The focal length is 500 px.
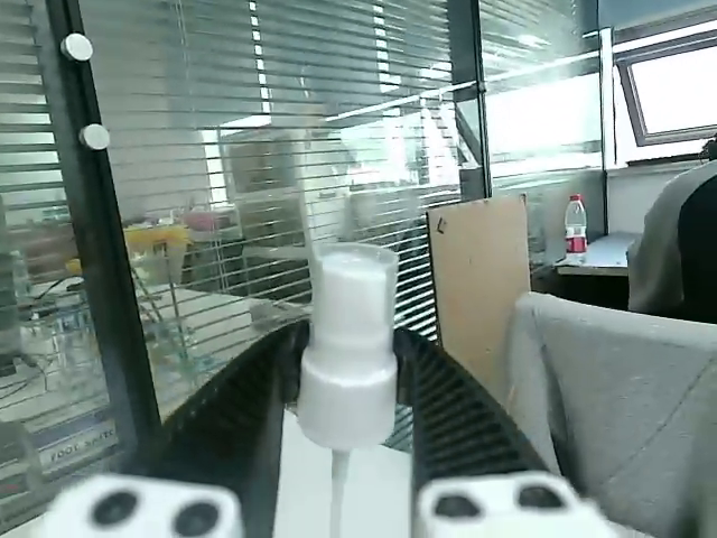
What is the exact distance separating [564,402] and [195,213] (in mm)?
488

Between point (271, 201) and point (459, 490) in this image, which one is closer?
point (459, 490)

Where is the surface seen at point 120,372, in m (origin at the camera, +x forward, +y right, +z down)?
(0.606, -0.298, 0.123)

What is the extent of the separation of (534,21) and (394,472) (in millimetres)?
1128

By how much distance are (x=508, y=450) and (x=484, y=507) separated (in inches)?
0.64

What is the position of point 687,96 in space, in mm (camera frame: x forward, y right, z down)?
(1623, 1016, -553)

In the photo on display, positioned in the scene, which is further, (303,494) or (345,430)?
(303,494)

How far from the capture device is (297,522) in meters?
0.537

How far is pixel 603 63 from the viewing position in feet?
5.354

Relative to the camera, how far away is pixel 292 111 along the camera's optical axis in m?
0.743

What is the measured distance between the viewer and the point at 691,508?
0.448 m

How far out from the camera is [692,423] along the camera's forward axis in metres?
0.436

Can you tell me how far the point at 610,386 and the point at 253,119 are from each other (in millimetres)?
544

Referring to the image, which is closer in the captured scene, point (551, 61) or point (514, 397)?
point (514, 397)

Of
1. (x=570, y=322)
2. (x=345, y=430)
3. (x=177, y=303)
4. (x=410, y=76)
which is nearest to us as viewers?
(x=345, y=430)

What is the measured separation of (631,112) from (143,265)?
1705mm

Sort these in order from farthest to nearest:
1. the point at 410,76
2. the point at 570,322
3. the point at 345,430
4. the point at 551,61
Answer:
1. the point at 551,61
2. the point at 410,76
3. the point at 570,322
4. the point at 345,430

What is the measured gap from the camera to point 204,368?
686mm

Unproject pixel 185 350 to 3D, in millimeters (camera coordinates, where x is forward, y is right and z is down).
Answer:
(665, -243, 106)

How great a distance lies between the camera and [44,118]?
512 mm

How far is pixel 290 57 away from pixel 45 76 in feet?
1.080

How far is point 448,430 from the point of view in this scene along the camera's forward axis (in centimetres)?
9.2

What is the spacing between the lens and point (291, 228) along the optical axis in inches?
30.12
